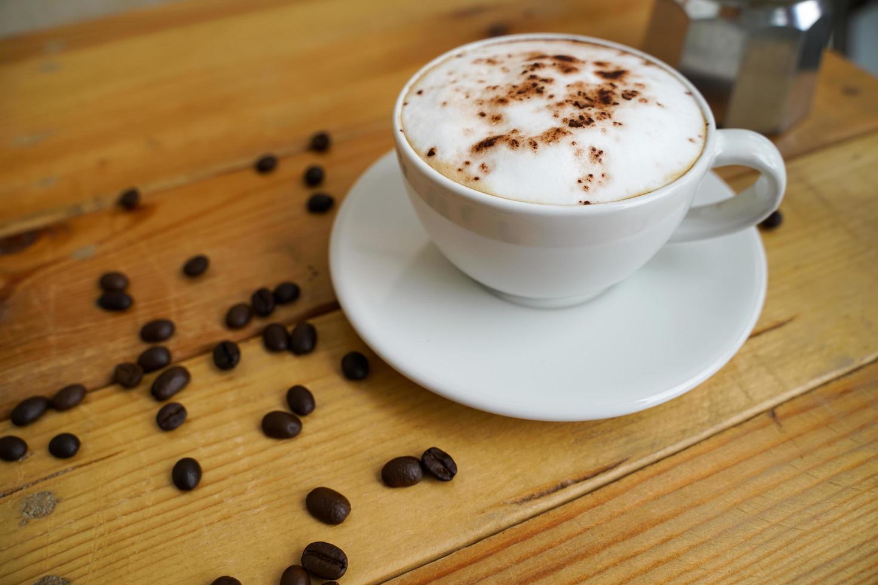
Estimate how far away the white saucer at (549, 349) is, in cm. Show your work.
Endpoints: (329, 237), (754, 328)
Actual size ~ 12.9 cm
Size in pixels = sqrt((754 - 329)**2 + (328 - 237)**2) = 435 px
Focal length ~ 1130 px
Depth = focal length * actual size / size in pixels = 1130 * 12.9 / 435 = 33.5 cm
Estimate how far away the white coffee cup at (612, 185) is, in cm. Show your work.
Endpoints: (400, 170), (786, 170)
Actual size ~ 10.9 cm
Size in pixels = 786 - 400 = 386 px
Depth = focal length * actual size / size in pixels = 1130 * 10.9 / 386 = 31.9 cm
